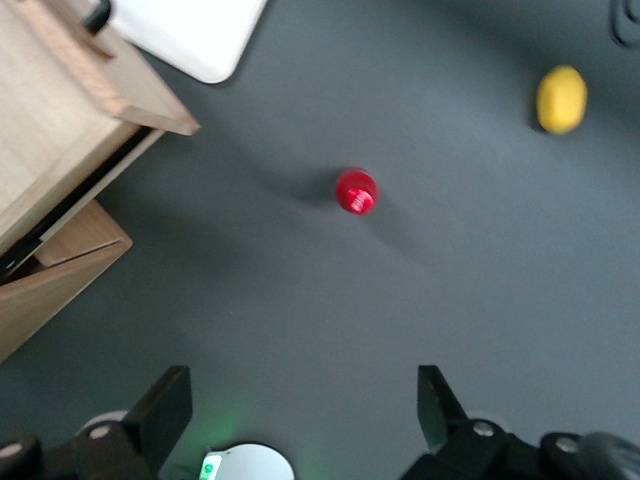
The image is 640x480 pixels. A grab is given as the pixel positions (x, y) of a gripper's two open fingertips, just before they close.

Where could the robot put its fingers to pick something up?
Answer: [[329, 204], [378, 182]]

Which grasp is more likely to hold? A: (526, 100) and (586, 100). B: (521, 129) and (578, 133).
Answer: A

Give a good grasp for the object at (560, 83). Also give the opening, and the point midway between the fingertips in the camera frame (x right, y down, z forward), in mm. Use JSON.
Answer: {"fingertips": [[527, 102], [585, 100]], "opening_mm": 79, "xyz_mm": [322, -194, 532]}

